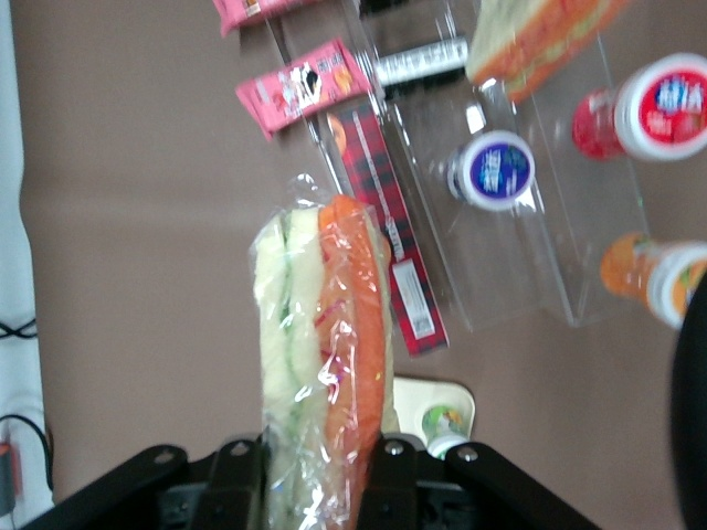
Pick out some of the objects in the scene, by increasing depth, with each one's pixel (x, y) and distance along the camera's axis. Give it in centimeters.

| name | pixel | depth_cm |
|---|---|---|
| white bottle blue lid | [497, 167] | 31.4 |
| black package white label | [439, 57] | 32.6 |
| pink snack packet | [328, 75] | 40.3 |
| clear plastic tray | [445, 294] | 49.9 |
| white tray | [413, 398] | 53.9 |

